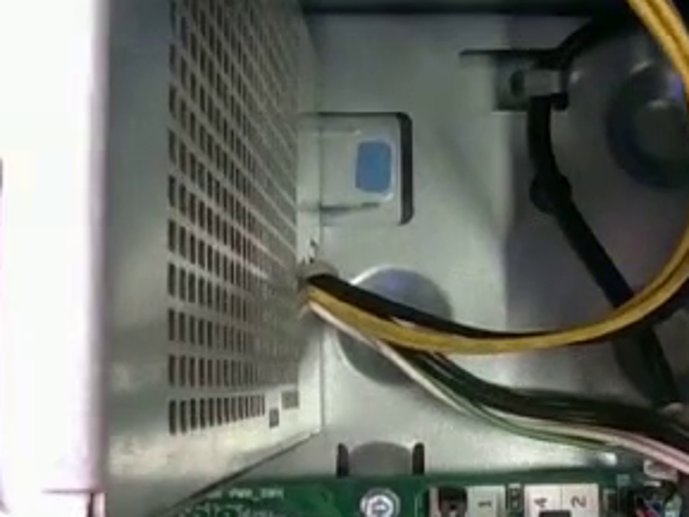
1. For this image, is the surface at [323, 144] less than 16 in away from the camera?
yes
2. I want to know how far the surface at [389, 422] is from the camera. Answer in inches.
Approximately 8.5 in.
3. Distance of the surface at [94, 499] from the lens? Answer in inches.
I'd say 2.7 in.
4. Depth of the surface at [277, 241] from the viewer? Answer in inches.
That's 6.2 in.
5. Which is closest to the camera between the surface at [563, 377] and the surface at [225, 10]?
The surface at [225, 10] is nearer the lens.
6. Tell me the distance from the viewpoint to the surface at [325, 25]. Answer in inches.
I'd say 9.1 in.
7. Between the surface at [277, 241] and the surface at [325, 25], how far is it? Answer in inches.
Best guess: 3.6 in.
